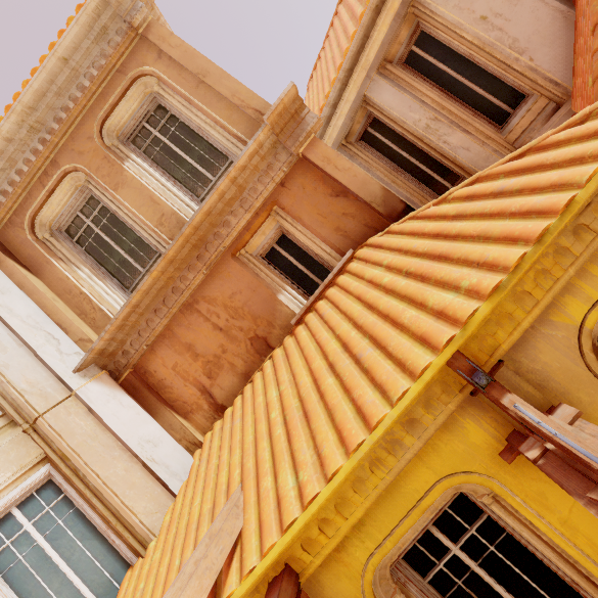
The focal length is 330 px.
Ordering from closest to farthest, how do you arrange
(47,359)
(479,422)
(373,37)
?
1. (479,422)
2. (47,359)
3. (373,37)

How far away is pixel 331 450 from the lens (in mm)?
2726

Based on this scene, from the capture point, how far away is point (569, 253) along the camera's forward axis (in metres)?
2.78

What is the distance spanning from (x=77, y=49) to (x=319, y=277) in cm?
595

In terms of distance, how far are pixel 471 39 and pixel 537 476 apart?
6620mm

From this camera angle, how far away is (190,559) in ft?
8.24

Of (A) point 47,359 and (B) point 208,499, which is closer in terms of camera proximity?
(B) point 208,499

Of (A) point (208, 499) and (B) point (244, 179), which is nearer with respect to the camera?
(A) point (208, 499)

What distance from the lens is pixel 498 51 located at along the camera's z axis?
5.46 m

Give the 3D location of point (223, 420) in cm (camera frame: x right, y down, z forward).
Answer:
(-125, 202, 543)

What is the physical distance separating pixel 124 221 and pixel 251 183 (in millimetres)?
2728

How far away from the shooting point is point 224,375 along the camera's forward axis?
18.6 feet

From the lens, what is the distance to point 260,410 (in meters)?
4.46

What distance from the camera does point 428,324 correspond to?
2.74 m

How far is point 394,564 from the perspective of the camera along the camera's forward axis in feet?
10.8

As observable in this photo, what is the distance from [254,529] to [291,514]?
22.1 inches

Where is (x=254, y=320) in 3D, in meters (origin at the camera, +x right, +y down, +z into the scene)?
(-0.77, 0.37, 5.63)

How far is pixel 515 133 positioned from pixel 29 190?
9.21m

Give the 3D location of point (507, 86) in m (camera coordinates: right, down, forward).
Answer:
(3.75, -3.82, 5.86)

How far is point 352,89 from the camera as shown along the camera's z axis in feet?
22.0

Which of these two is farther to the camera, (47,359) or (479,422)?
(47,359)

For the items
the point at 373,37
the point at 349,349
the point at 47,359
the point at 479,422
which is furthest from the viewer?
the point at 373,37

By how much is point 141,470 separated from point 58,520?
1.18 m
